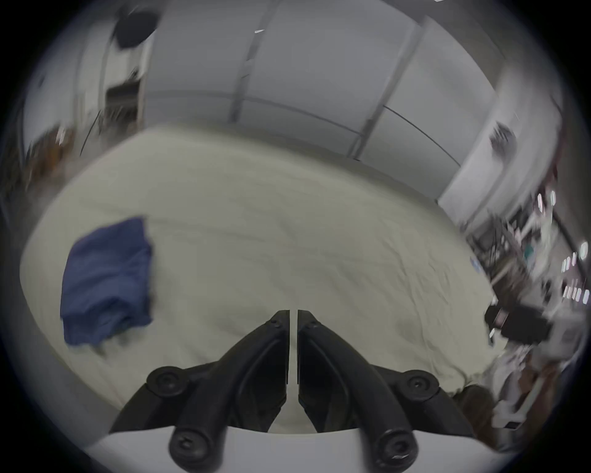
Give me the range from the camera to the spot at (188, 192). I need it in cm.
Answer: roughly 34.5 centimeters
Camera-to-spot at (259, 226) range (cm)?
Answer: roughly 35.0 centimeters
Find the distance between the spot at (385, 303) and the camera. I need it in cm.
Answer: roughly 32.0 centimeters
